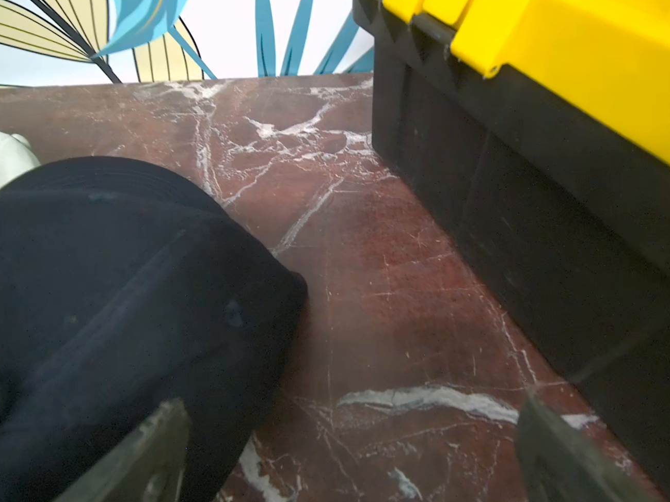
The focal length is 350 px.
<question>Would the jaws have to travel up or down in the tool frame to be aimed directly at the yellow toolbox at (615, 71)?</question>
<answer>Move the gripper up.</answer>
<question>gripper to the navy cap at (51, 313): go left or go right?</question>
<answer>Left for the navy cap at (51, 313).</answer>
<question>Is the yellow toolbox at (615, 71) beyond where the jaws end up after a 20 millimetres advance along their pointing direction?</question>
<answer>yes</answer>
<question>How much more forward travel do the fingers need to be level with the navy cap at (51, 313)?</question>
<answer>Something like 11 millimetres.</answer>
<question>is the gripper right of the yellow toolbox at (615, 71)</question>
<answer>no</answer>
